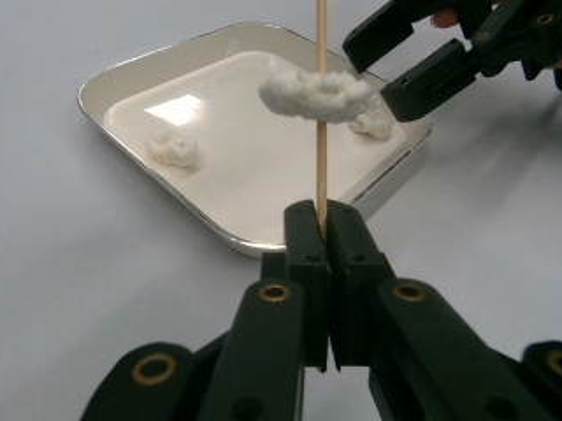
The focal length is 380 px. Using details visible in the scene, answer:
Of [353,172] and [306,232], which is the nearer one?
[306,232]

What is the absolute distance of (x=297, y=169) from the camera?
19.5 centimetres

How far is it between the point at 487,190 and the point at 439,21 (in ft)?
0.331

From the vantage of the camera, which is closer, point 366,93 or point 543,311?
point 366,93

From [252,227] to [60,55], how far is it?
181 millimetres

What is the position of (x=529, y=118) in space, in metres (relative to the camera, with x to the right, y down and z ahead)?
(0.170, -0.063, 0.261)

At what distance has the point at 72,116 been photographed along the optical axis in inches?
7.93

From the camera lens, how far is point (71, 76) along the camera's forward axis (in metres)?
0.225

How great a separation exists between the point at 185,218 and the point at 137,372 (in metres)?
0.117

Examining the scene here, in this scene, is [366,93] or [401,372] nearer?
[401,372]

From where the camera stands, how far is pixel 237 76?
0.244 metres

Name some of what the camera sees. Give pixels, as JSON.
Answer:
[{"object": "thin wooden skewer", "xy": [322, 132]}]

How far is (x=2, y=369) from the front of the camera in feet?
0.389

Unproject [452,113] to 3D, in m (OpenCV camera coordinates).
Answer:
(0.114, -0.065, 0.253)

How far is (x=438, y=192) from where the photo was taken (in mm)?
200

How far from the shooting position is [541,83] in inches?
11.76

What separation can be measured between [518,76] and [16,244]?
0.352 metres

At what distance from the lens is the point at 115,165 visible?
0.182 meters
